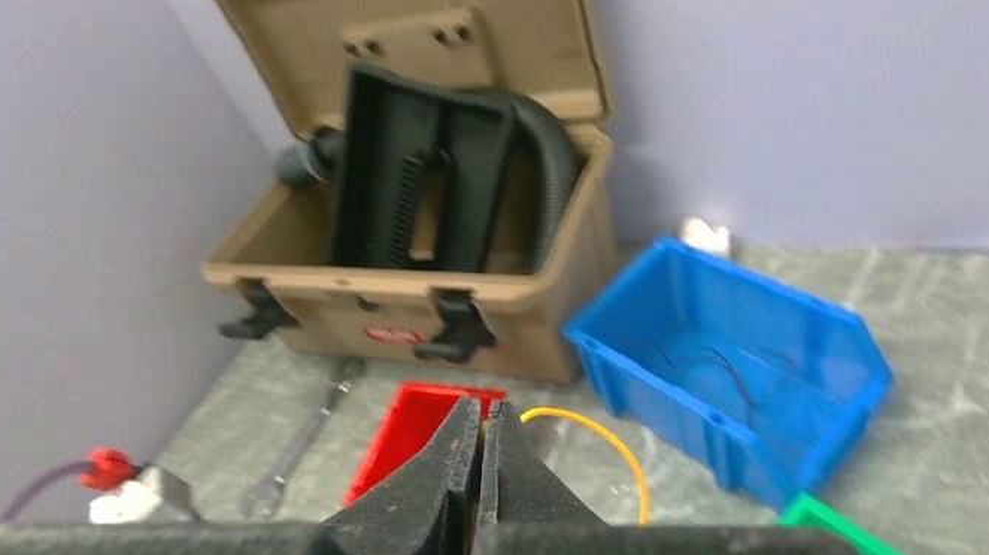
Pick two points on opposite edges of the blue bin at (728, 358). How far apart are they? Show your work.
Real size ~ 25.0 cm
Edges: (613, 282), (854, 445)
Size in the image = sqrt((854 - 613)**2 + (445 - 282)**2) = 291 px
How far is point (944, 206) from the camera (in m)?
0.65
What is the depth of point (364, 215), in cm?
76.4
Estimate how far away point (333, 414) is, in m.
0.78
